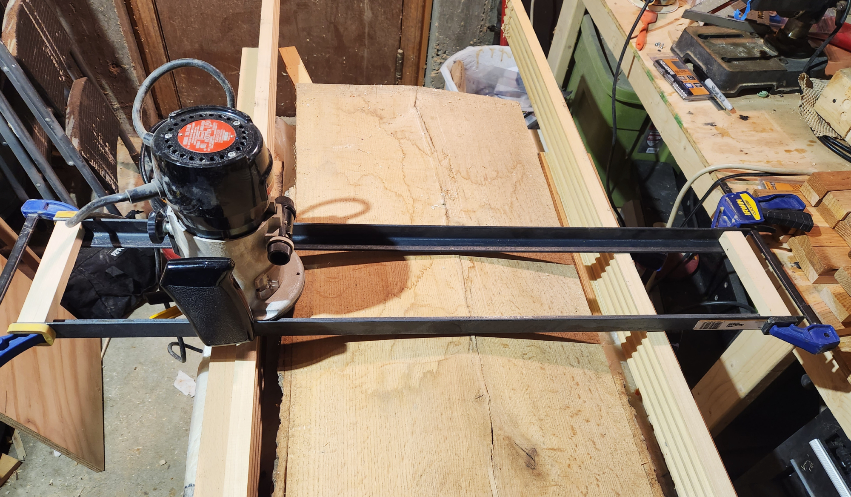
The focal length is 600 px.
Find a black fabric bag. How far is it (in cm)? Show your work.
Pixel: (109, 282)
Edge pixels: (62, 305), (153, 261)
Size in the image = √((153 - 62)² + (305 - 261)²) = 101 px
Actual size ≈ 19.8 cm
Depth = focal length × actual size / size in the image = 600 × 19.8 / 101 = 117.6 cm
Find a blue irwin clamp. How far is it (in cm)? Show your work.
Pixel: (761, 211)
Edge pixels: (715, 210), (812, 216)
Size in the image = √((812 - 715)² + (216 - 210)²) = 97 px
Actual size ≈ 11.5 cm
Depth = focal length × actual size / size in the image = 600 × 11.5 / 97 = 71.1 cm
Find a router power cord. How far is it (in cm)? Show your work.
Pixel: (117, 198)
Edge pixels: (65, 221), (161, 185)
Size in the image = √((161 - 65)² + (221 - 185)²) = 103 px
Actual size ≈ 9.1 cm
Depth = focal length × actual size / size in the image = 600 × 9.1 / 103 = 53.0 cm
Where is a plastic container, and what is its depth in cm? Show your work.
Pixel: (488, 73)
Edge pixels: (448, 58), (531, 102)
Size in the image = √((531 - 448)² + (102 - 58)²) = 94 px
Actual size ≈ 21.7 cm
Depth = focal length × actual size / size in the image = 600 × 21.7 / 94 = 138.5 cm
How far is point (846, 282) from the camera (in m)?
0.644
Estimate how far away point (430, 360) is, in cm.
61.8
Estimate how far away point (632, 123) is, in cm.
121.8
